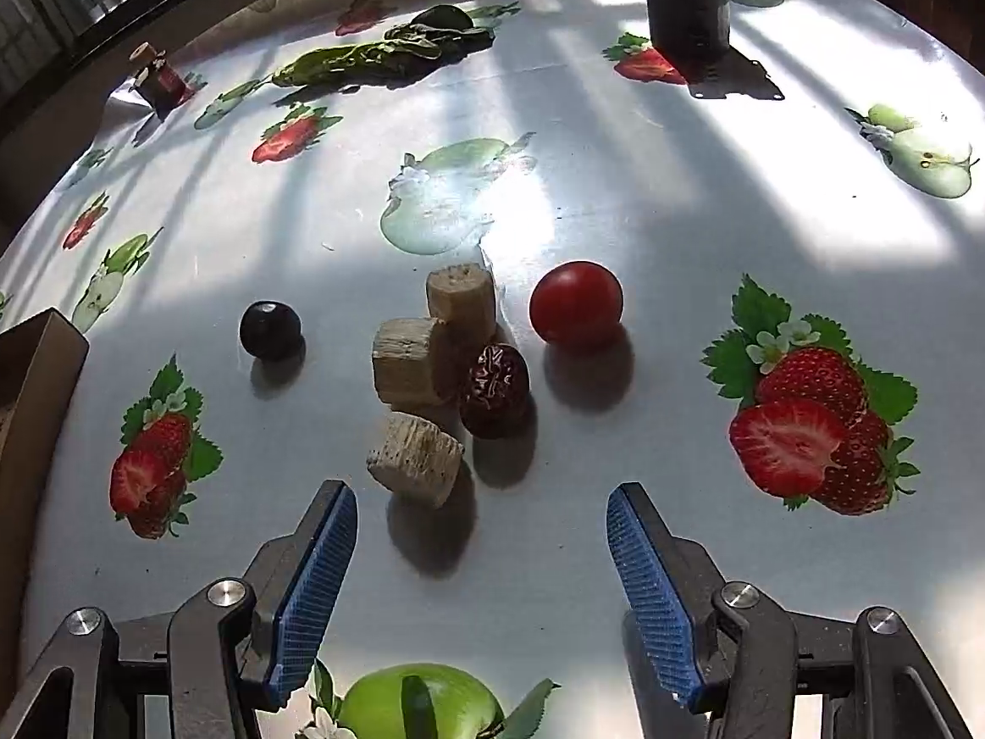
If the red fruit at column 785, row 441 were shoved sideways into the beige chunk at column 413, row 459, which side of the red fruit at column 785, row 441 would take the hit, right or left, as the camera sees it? Left.
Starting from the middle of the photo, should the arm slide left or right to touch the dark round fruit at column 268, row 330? Left.
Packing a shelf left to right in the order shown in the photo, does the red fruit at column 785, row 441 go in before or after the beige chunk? After.
